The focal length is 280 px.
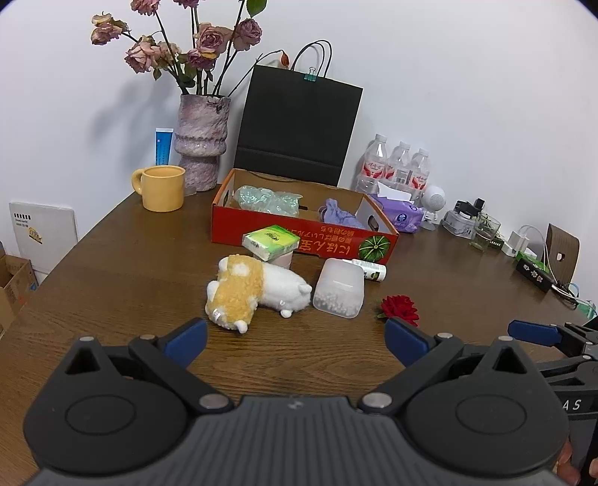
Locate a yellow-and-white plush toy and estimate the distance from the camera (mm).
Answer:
(254, 292), 320 mm

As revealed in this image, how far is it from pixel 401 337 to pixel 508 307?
57.8 centimetres

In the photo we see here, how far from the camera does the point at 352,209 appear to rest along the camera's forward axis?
698 millimetres

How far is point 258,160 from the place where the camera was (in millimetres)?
624

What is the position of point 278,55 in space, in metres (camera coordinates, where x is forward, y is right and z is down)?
(0.592, -0.048, -0.507)

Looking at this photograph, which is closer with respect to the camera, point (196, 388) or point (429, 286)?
point (196, 388)

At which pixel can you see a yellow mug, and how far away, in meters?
(163, 187), 0.503 meters

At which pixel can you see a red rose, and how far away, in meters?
(399, 308), 0.370 meters

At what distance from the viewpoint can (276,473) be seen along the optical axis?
37mm

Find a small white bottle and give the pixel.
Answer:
(370, 269)

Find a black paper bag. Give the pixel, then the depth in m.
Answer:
(299, 127), 0.594 m

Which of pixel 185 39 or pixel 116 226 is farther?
pixel 185 39

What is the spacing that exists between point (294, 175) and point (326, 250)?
245 mm

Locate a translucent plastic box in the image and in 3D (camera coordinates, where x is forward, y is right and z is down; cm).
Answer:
(340,288), at (36.1, 5.8, 4.8)

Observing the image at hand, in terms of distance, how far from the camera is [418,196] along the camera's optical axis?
77.1 cm

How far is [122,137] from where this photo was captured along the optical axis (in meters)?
0.660

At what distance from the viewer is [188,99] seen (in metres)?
0.534

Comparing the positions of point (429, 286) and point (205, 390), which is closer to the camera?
point (205, 390)

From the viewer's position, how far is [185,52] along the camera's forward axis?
56.1 cm

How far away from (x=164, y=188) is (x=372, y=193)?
525 millimetres

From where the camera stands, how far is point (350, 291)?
1.177 feet

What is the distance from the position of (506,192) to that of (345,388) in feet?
3.301

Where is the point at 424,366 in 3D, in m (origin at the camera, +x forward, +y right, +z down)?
(0.073, 0.039, 0.035)
